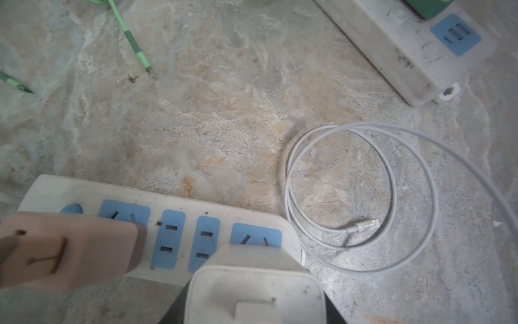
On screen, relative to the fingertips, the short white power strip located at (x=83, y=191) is higher.
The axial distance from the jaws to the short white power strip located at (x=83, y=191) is 2.2in.
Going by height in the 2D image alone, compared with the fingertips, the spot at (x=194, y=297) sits lower.
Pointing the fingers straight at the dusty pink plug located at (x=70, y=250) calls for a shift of 3.1in left and 0.9in up.
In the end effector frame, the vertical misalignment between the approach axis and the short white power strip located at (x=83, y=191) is 0.4in up.
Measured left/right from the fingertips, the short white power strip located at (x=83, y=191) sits 5.2in left.
